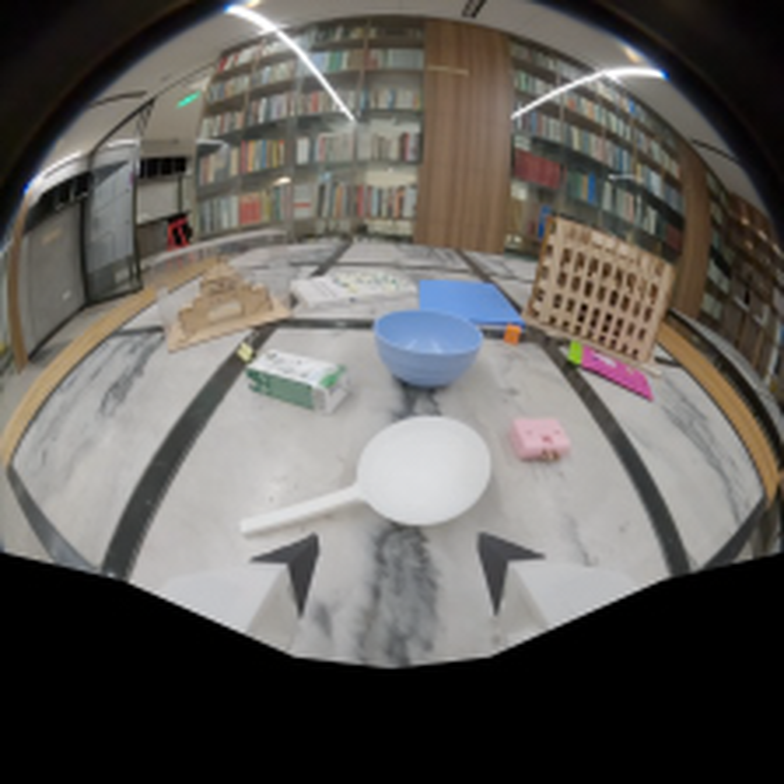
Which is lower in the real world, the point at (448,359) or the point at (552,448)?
point at (552,448)

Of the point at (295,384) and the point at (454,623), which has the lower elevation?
point at (454,623)

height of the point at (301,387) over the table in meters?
0.030

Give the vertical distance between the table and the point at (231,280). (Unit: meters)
0.098

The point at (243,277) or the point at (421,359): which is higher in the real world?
point at (243,277)

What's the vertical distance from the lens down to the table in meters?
0.233

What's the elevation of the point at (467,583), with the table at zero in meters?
0.000

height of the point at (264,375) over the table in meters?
0.031

